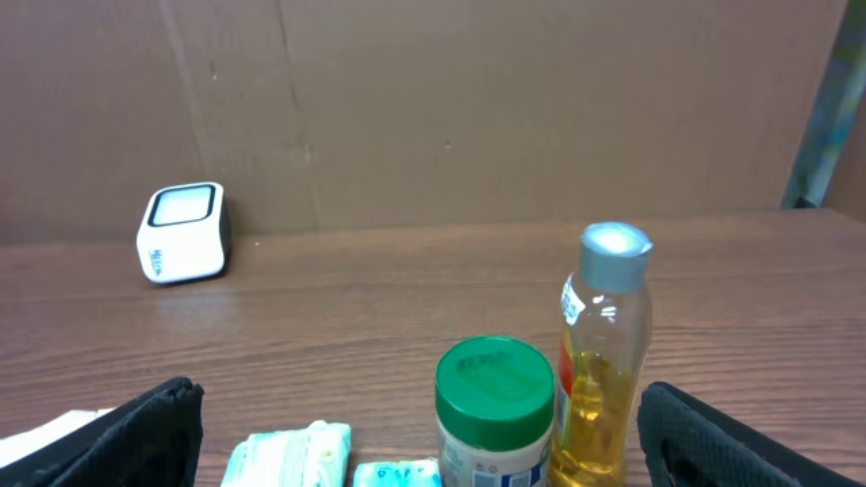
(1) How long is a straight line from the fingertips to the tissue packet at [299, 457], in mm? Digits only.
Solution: 203
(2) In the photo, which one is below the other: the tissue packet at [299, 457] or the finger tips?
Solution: the tissue packet at [299, 457]
